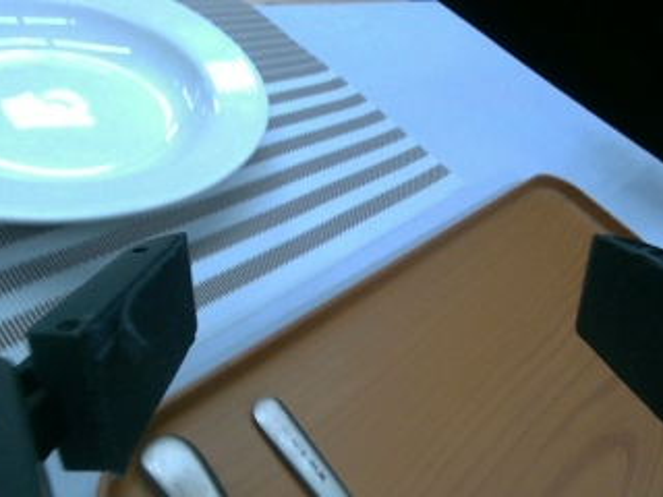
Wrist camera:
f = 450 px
In camera coordinates, the spot at pixel (456,77) has a depth of 18.1 inches.
The spot at pixel (307,290) is at a depth of 8.9 inches.
In this image, the depth of the spot at pixel (612,189) is roughly 16.1 inches.
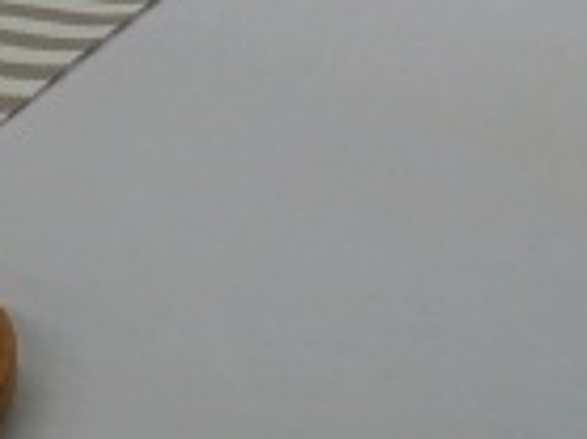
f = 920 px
In camera coordinates, the spot at pixel (247,23) has a depth of 13.9 inches.
The spot at pixel (369,221) is at a depth of 9.6 inches.
In this image, the depth of the spot at pixel (306,52) is roughly 12.9 inches.
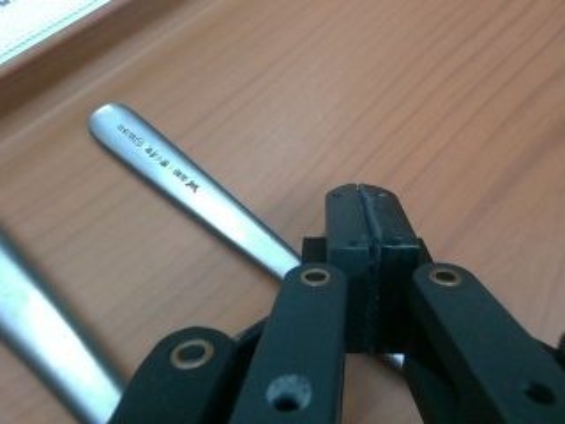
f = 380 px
In camera coordinates, the spot at pixel (419,260) has a depth of 3.1 inches.
The spot at pixel (256,318) is at a depth of 4.1 inches.
In this image, the depth of the spot at pixel (16,350) is roughly 3.6 inches.
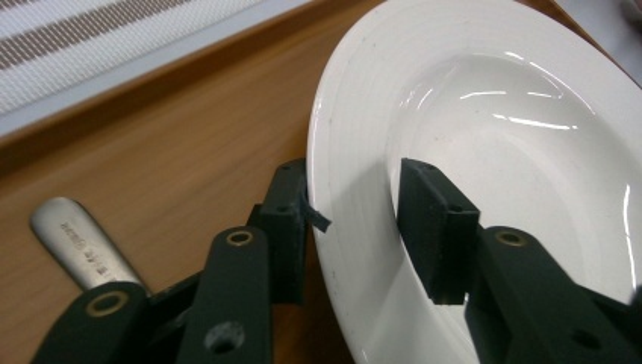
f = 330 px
In camera coordinates, the spot at pixel (183,134) has a depth of 4.7 inches.
The spot at pixel (623,32) is at a depth of 11.3 inches.
In this image, the depth of the spot at pixel (244,178) is roughly 4.8 inches.
